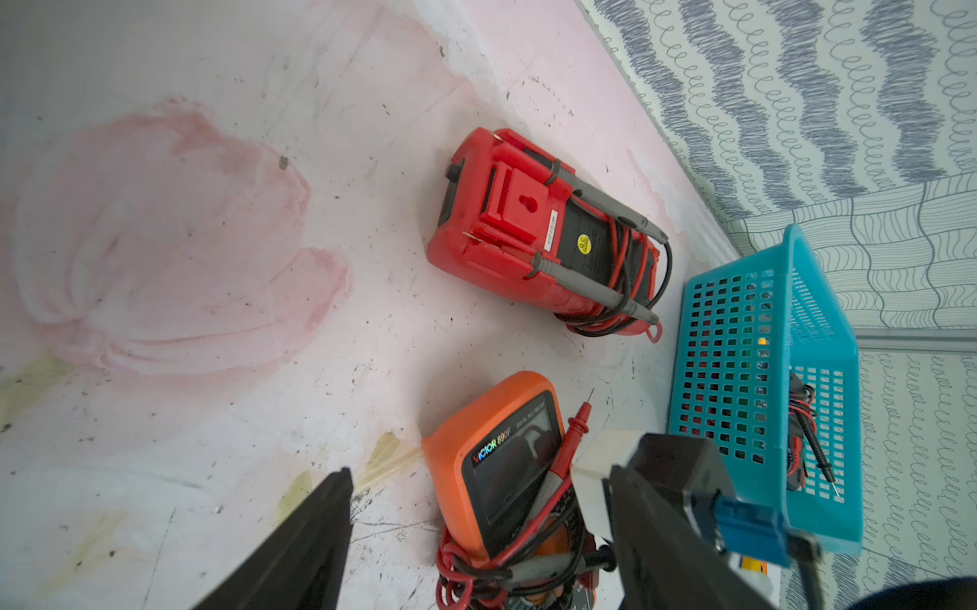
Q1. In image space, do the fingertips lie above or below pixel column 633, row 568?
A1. Above

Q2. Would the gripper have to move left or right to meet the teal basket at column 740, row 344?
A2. Right

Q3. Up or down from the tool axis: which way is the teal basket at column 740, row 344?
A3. Down

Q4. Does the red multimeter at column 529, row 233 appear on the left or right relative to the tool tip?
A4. Right

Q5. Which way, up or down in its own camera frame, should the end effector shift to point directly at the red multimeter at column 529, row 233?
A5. Up

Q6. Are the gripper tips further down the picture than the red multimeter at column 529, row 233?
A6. Yes

